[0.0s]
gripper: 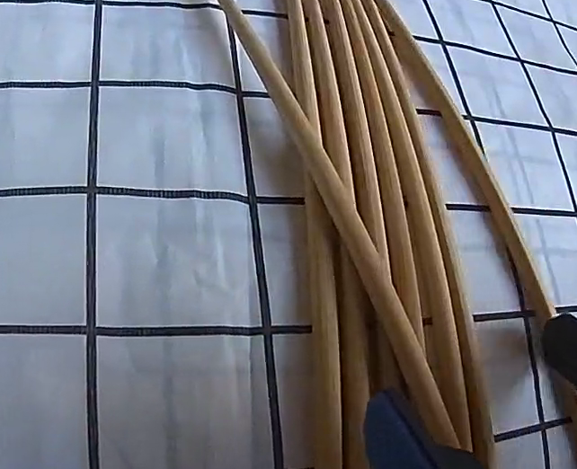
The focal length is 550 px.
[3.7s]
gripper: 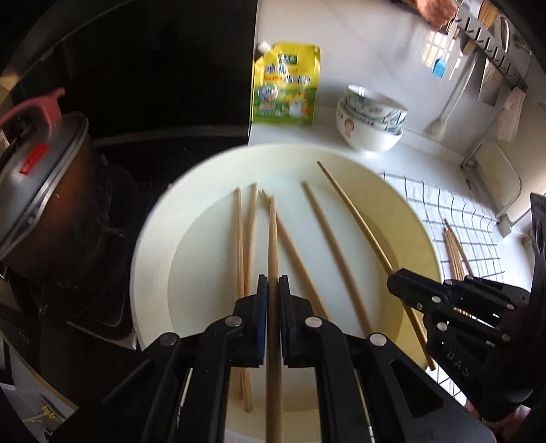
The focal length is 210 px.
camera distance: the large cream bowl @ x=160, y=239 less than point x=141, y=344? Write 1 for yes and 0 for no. 0
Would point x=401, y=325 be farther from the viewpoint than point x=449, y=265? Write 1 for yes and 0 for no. 0
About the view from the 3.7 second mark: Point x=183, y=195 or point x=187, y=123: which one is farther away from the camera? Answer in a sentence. Depth comparison of point x=183, y=195 and point x=187, y=123: the farther is point x=187, y=123.
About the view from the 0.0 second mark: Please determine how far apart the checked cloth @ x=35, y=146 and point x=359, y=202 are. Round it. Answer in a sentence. The real-world distance between the checked cloth @ x=35, y=146 and point x=359, y=202 is approximately 0.10 m.
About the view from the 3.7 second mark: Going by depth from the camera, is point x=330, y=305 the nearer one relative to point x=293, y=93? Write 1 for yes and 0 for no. 1
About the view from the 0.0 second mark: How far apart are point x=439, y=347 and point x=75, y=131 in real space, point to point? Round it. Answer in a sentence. The 3D distance between point x=439, y=347 and point x=75, y=131 comes to 0.12 m.
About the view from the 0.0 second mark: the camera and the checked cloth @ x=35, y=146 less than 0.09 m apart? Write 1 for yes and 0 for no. 0
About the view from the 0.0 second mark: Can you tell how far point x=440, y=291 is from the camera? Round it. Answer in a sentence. The z-distance from the camera to point x=440, y=291 is 0.16 m.
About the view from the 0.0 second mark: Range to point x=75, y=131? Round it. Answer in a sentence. Point x=75, y=131 sits 0.15 m from the camera.
